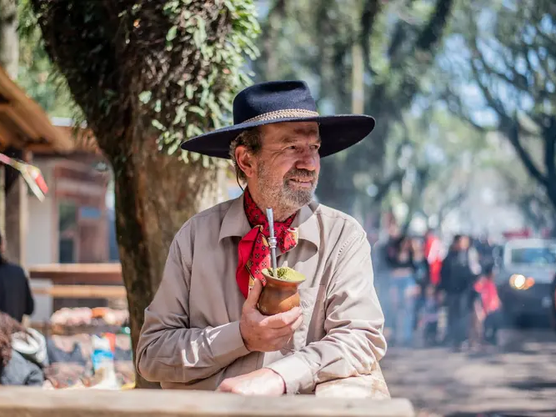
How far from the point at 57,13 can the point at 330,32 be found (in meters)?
16.5

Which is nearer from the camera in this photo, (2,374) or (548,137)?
(2,374)

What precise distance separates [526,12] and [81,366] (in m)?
19.4

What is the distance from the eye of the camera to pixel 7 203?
881 cm

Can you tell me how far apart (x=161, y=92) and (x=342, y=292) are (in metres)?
2.30

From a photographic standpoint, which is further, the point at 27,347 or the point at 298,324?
the point at 27,347

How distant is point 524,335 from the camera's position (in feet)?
51.5

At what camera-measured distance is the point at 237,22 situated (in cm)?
468

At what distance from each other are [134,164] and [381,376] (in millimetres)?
2470

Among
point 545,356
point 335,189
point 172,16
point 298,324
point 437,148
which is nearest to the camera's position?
point 298,324

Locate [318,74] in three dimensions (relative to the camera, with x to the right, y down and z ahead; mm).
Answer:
(1433, -4697, 27771)

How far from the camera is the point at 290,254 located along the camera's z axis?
113 inches

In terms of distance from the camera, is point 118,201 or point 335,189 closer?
point 118,201

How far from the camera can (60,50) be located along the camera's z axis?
5033mm

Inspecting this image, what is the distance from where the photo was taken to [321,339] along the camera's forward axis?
2.70m

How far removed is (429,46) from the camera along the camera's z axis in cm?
1440

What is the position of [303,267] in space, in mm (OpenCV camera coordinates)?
(93, 211, 2835)

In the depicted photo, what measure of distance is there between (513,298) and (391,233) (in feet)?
11.1

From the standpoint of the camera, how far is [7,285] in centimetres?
738

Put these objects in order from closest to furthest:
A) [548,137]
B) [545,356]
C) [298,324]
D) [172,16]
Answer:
[298,324] → [172,16] → [545,356] → [548,137]

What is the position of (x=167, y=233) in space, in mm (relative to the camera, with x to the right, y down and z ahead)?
(-654, 146, 4687)

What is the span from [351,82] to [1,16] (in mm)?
13294

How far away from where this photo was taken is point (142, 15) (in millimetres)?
4502
